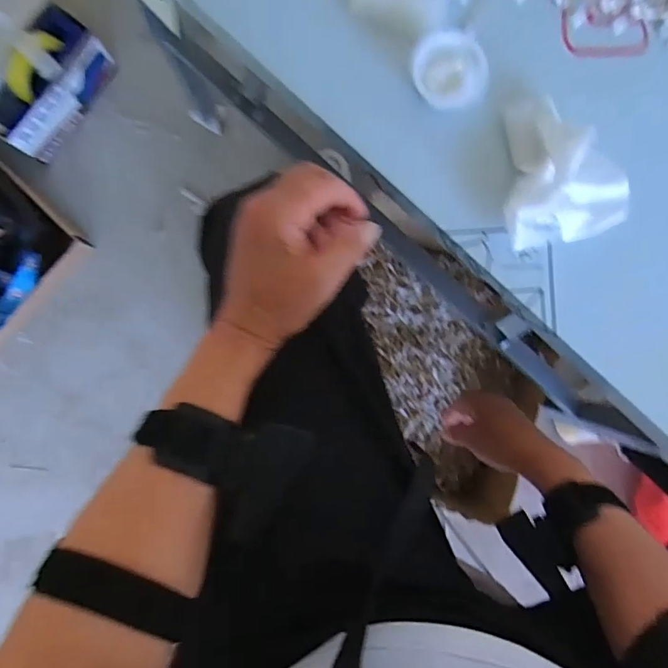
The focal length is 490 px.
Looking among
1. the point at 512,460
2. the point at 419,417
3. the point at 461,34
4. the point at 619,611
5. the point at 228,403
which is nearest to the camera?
the point at 228,403

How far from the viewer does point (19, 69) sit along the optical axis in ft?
2.225

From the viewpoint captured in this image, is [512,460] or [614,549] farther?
[512,460]

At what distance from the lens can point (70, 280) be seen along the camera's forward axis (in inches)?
32.96

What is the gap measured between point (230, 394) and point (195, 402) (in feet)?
0.067

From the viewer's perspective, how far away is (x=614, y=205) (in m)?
0.372

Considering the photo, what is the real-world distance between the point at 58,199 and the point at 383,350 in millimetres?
604

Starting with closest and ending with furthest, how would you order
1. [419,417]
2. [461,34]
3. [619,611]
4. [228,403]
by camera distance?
1. [228,403]
2. [619,611]
3. [461,34]
4. [419,417]

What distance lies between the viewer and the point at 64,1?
2.786ft

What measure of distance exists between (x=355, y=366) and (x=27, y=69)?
0.678 meters

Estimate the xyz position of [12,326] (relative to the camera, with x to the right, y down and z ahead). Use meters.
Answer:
(-0.514, -0.012, 0.775)

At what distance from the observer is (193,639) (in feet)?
1.042

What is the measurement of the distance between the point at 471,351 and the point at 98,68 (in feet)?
2.500

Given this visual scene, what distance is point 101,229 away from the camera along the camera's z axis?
2.862 feet

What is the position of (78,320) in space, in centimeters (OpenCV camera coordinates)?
(-45.0, -2.4, 85.5)

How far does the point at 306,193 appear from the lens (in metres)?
0.284

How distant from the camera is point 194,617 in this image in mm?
320

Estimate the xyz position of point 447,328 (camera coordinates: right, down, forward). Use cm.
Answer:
(18.4, -0.9, 78.3)

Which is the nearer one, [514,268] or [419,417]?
[514,268]

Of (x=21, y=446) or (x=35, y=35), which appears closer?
(x=35, y=35)

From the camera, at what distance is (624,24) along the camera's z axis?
1.282ft

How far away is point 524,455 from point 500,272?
0.161m

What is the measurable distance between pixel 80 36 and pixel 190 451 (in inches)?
29.45
